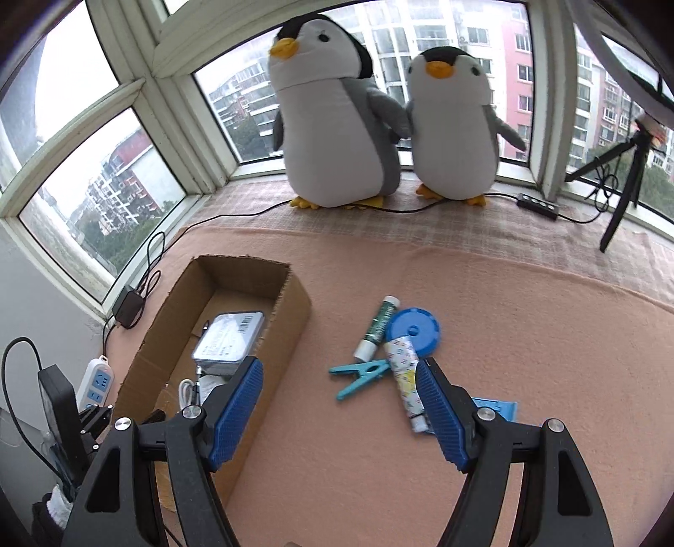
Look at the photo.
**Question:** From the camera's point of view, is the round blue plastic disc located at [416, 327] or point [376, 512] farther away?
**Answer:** The round blue plastic disc located at [416, 327].

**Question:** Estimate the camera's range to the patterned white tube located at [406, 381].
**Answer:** 197 mm.

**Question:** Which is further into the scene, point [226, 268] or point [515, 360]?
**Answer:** Point [226, 268].

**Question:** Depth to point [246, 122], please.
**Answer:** 467 mm.

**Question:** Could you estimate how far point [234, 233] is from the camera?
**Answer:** 425 mm.

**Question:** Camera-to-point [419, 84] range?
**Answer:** 215 mm.

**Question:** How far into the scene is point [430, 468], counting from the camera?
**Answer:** 166 mm.

